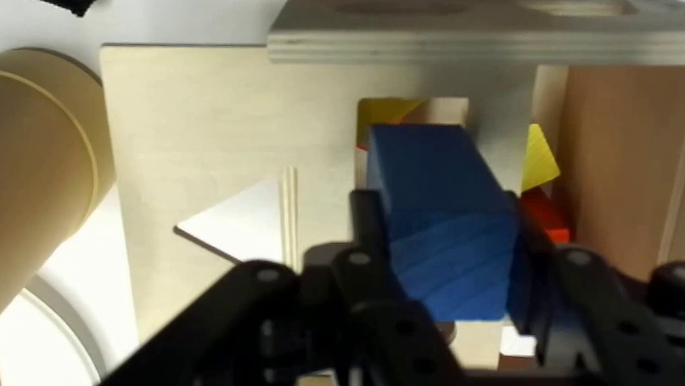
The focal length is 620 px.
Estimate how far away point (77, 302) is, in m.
0.389
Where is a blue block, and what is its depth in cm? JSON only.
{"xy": [449, 208], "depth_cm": 14.3}
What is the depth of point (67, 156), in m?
0.278
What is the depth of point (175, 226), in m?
0.212
